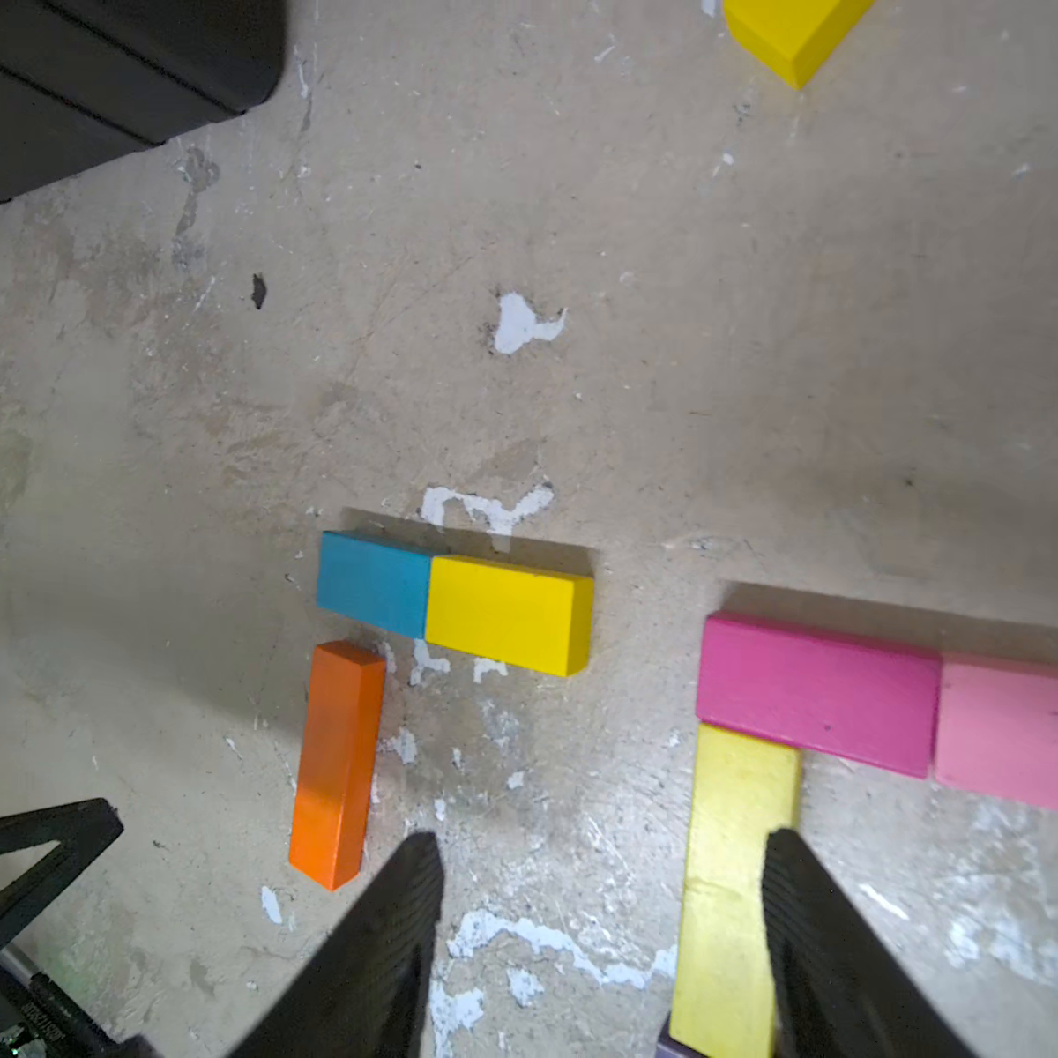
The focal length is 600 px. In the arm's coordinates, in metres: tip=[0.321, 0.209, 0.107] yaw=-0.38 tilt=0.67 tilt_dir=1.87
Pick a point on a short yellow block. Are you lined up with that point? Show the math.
Short yellow block: pixel (767, 34)
Going straight down, the gripper lands at: (730, 731)
Error right in the picture ≈ 0.013 m
Error up in the picture ≈ 0.182 m
Picture right, in the arm's axes = (cos(yaw), sin(yaw)) = (cos(-0.38), sin(-0.38)) = (0.929, -0.371)
Picture up, in the arm's axes = (-sin(yaw), cos(yaw)) = (0.371, 0.929)
Move = error right × picture right + error up × picture up = 0.013 × (0.929, -0.371) + 0.182 × (0.371, 0.929) = (0.080, 0.164) m
Target = tip + move = (0.321, 0.209) + (0.080, 0.164) = (0.401, 0.373) m
Length of the move = √(0.080² + 0.164²) = 0.182 m
Lined up (within 0.02 m)? 0.182 ≥ 0.02, so no
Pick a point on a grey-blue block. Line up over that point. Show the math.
Grey-blue block: pixel (373, 575)
Going straight down, the gripper lands at: (730, 731)
Error right in the picture ≈ -0.139 m
Error up in the picture ≈ 0.039 m
Picture right, in the arm's axes = (cos(yaw), sin(yaw)) = (cos(-0.38), sin(-0.38)) = (0.929, -0.371)
Picture up, in the arm's axes = (-sin(yaw), cos(yaw)) = (0.371, 0.929)
Move = error right × picture right + error up × picture up = -0.139 × (0.929, -0.371) + 0.039 × (0.371, 0.929) = (-0.115, 0.088) m
Target = tip + move = (0.321, 0.209) + (-0.115, 0.088) = (0.206, 0.297) m
Length of the move = √((-0.115)² + 0.088²) = 0.145 m
Lined up before moving (within 0.02 m)? 0.145 ≥ 0.02, so no
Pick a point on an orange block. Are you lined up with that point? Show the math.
Orange block: pixel (344, 699)
Going straight down, the gripper lands at: (730, 731)
Error right in the picture ≈ -0.156 m
Error up in the picture ≈ -0.008 m, after correcting for the viewing angle (in raw pixels, the point is above the landing spot)
Picture right, in the arm's axes = (cos(yaw), sin(yaw)) = (cos(-0.38), sin(-0.38)) = (0.929, -0.371)
Picture up, in the arm's axes = (-sin(yaw), cos(yaw)) = (0.371, 0.929)
Move = error right × picture right + error up × picture up = -0.156 × (0.929, -0.371) + (-0.008) × (0.371, 0.929) = (-0.148, 0.050) m
Target = tip + move = (0.321, 0.209) + (-0.148, 0.050) = (0.173, 0.259) m
Length of the move = √((-0.148)² + 0.050²) = 0.156 m
Lined up (within 0.02 m)? 0.156 ≥ 0.02, so no
